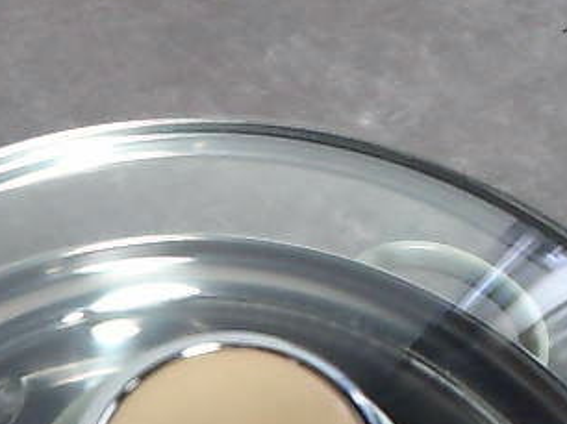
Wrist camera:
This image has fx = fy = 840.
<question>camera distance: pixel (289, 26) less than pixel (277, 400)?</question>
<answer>No</answer>
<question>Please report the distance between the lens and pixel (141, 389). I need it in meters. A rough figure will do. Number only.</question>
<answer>0.11</answer>
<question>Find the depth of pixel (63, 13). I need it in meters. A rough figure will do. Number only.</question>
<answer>0.58</answer>
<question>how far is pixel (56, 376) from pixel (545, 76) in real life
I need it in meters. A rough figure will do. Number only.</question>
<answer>0.48</answer>
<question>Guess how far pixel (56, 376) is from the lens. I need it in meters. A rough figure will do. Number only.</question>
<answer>0.17</answer>
